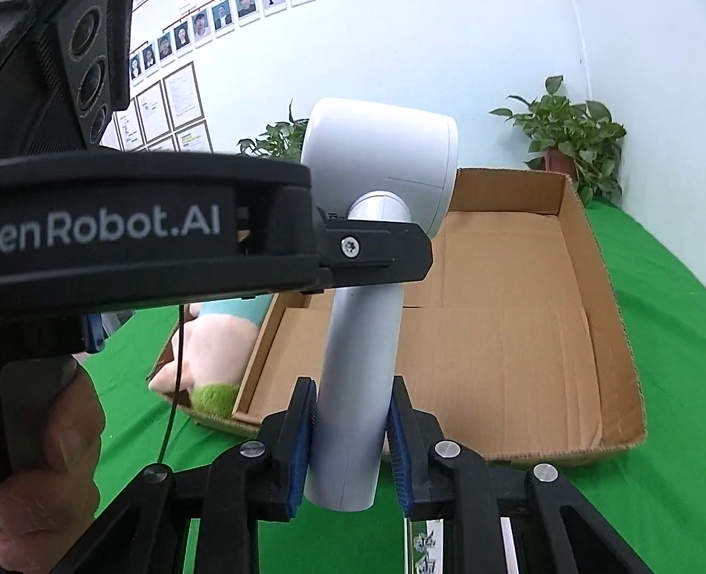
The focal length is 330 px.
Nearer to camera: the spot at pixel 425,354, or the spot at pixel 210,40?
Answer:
spot at pixel 425,354
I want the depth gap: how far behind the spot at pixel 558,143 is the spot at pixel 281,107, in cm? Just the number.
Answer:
47.4
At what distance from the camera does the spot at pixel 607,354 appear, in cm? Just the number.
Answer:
25.5
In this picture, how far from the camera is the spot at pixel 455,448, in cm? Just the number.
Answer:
8.1
